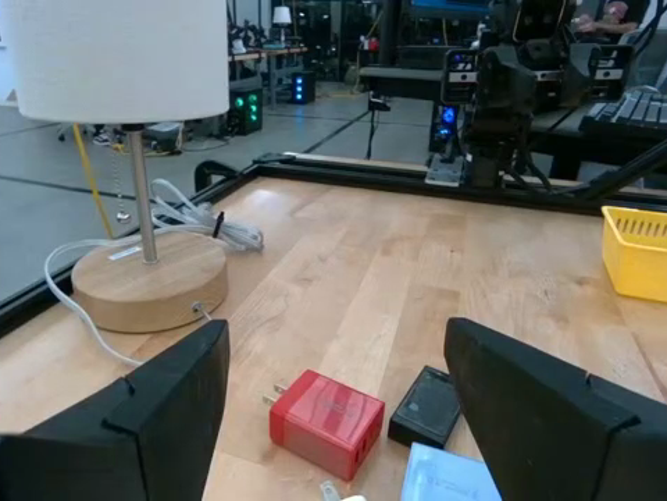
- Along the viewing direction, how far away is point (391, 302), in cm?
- 42.3 centimeters
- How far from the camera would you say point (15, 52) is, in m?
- 0.275 meters
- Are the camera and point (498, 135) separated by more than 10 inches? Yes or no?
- Yes
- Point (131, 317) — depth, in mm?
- 348 millimeters
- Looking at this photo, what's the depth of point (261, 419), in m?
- 0.287 meters
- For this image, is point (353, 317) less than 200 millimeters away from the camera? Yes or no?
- No
